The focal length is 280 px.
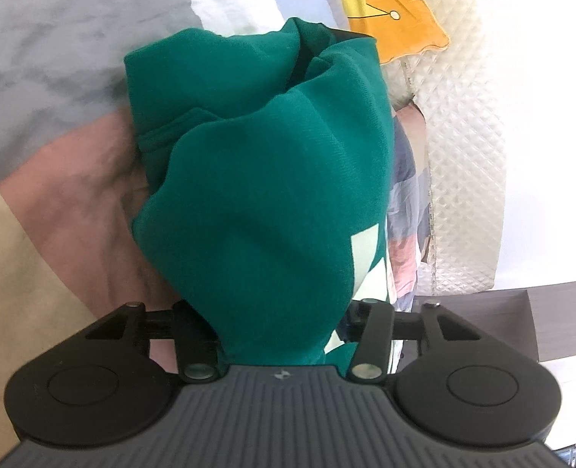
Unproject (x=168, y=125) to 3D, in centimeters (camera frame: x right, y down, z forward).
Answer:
(-6.0, -5.4, 12.6)

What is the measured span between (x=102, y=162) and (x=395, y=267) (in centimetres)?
86.6

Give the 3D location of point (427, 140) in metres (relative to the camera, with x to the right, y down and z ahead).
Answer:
(0.532, -0.350, 0.949)

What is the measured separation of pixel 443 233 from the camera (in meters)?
1.149

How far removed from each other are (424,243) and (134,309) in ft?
3.913

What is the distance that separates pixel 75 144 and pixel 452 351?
0.562 feet

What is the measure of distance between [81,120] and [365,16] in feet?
2.631

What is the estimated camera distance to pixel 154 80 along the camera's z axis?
0.114 m

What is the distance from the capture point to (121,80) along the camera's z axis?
0.408 ft

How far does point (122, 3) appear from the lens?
11.2 cm

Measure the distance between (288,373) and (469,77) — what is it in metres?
1.124

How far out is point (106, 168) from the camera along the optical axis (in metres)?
0.122

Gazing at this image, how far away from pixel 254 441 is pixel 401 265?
0.895 metres

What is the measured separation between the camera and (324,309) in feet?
0.288

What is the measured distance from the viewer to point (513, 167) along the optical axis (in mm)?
901

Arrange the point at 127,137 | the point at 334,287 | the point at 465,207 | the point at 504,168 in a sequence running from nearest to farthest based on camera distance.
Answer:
the point at 334,287 < the point at 127,137 < the point at 504,168 < the point at 465,207

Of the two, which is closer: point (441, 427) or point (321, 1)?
point (441, 427)

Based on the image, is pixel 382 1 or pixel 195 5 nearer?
pixel 195 5

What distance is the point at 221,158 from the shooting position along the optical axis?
0.270 ft

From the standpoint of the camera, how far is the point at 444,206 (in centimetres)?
107.9

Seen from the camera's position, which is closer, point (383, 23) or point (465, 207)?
point (383, 23)

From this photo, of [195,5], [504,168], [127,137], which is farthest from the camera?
[504,168]

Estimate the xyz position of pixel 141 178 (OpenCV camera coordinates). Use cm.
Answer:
(-8.3, -3.1, 14.4)
